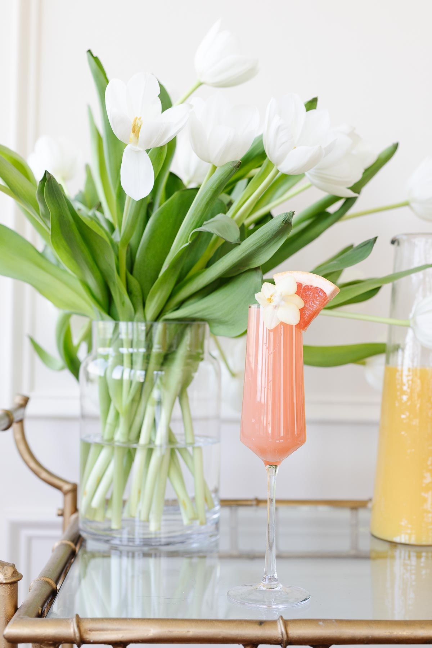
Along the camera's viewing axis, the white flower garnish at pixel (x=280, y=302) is 29.0in out.
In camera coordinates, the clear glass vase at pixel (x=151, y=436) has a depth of 35.3in.
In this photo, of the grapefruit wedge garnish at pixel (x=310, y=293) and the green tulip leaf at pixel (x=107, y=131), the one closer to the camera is the grapefruit wedge garnish.
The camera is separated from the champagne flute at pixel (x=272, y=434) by 29.8in.
